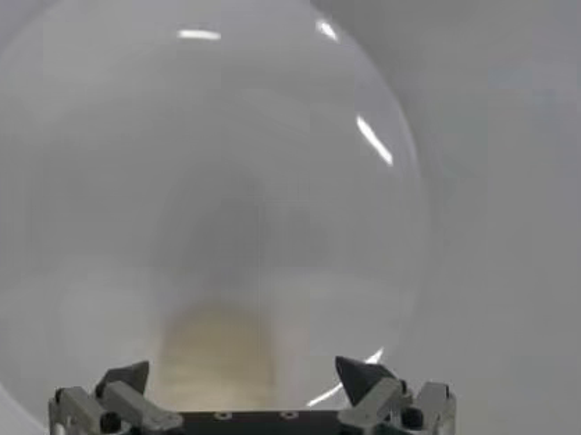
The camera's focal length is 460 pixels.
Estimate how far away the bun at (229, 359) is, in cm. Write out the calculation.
True size ≈ 8.6 cm
Endpoints: (154, 359), (274, 359)
Size in the image = 274 − 154 = 120 px
Depth = focal length × true size / size in the image = 460 × 8.6 / 120 = 33.0 cm
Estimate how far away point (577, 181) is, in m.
0.389
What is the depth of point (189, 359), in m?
0.316
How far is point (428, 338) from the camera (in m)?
0.369
